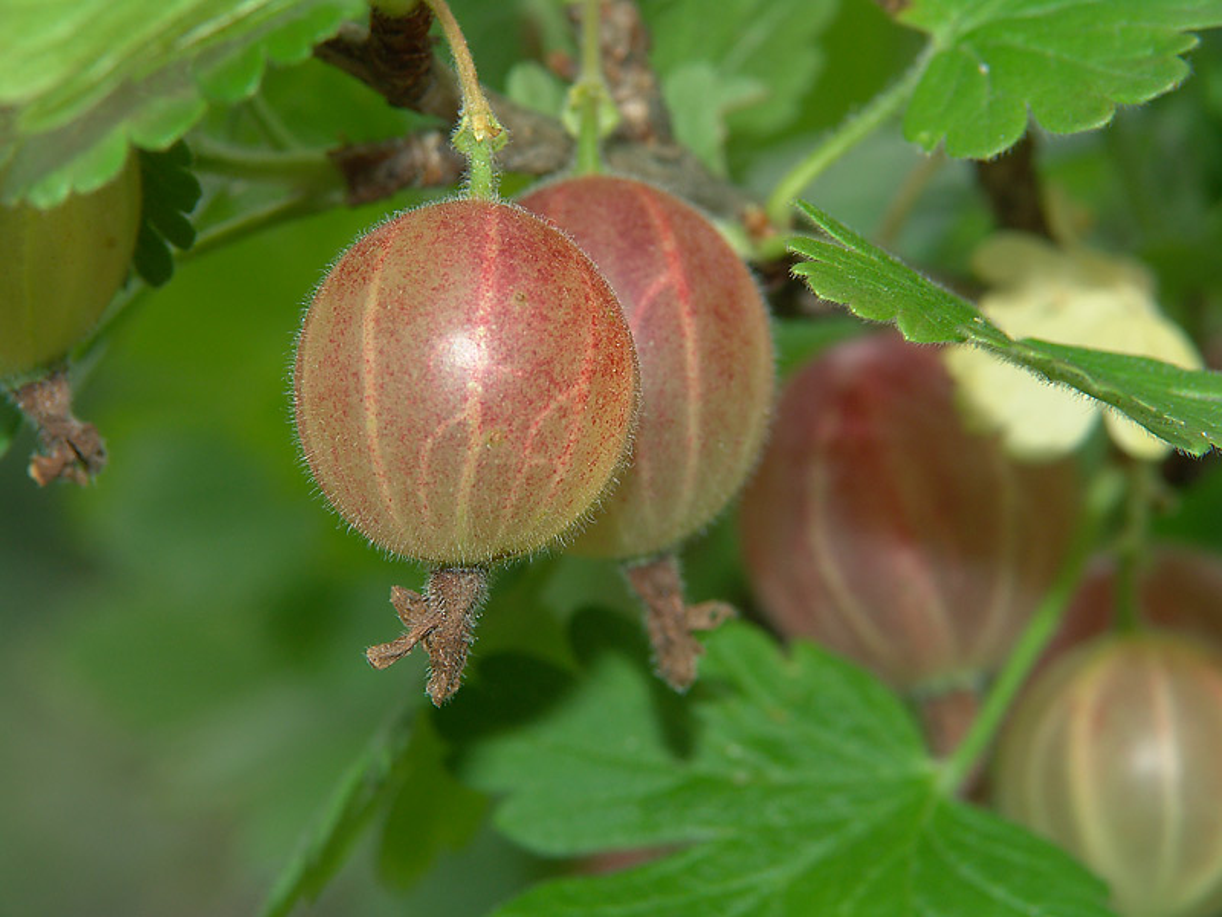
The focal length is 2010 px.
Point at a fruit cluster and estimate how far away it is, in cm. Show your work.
Location: (533, 393)
Endpoints: (323, 485), (758, 297)
Size in pixels = √((758 - 323)² + (485 - 297)²) = 474 px
Real size ≈ 2.2 cm
Depth = focal length × real size / size in pixels = 2010 × 2.2 / 474 = 9.3 cm
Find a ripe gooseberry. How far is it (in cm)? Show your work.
Location: (677, 387)
Endpoints: (649, 185), (691, 680)
Size in pixels = √((691 - 649)² + (680 - 185)²) = 497 px
Real size ≈ 2.6 cm
Depth = focal length × real size / size in pixels = 2010 × 2.6 / 497 = 10.5 cm
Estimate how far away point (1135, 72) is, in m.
0.115
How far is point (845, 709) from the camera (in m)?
0.135
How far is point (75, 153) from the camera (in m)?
0.093
